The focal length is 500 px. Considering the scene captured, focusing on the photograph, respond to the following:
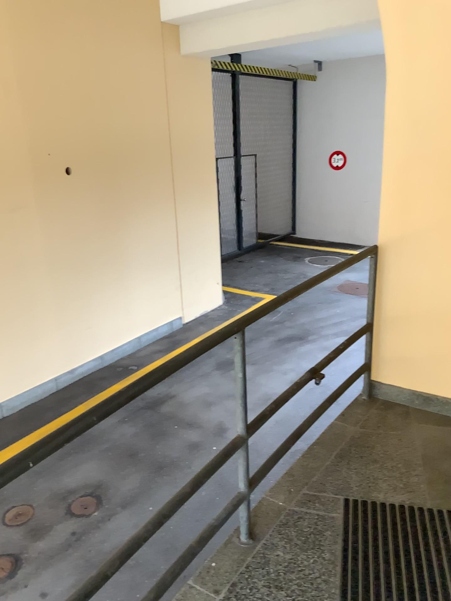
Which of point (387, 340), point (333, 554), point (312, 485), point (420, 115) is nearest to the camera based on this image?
point (333, 554)

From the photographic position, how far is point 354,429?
2.72m

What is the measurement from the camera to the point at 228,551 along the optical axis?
193 cm

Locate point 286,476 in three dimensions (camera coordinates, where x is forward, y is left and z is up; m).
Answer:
(2.36, -0.29, -0.86)

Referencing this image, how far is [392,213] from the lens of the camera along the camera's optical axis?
2695 millimetres

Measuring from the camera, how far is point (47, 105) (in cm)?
462

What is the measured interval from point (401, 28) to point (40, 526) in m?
3.64

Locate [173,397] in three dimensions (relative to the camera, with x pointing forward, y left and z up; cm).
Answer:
(495, 50, -102)

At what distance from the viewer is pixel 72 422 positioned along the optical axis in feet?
3.75

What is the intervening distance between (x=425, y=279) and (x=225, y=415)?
2478mm

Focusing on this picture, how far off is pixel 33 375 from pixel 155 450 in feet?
5.41

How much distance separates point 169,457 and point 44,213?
257 cm

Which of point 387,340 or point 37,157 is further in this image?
point 37,157

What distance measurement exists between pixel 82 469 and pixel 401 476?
2538mm

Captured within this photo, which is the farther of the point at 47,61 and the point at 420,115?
the point at 47,61

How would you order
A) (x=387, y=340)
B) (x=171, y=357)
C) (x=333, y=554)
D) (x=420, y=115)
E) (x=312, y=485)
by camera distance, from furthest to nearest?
(x=387, y=340), (x=420, y=115), (x=312, y=485), (x=333, y=554), (x=171, y=357)

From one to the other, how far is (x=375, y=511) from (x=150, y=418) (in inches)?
109

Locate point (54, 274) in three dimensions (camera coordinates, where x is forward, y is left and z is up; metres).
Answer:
(4.98, 1.70, 0.19)

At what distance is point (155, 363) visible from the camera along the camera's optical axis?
1.39 metres

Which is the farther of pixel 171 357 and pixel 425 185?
pixel 425 185

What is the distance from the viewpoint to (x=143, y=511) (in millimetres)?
3406

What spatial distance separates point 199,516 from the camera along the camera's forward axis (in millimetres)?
3061

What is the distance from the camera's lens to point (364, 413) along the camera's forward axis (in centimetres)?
290
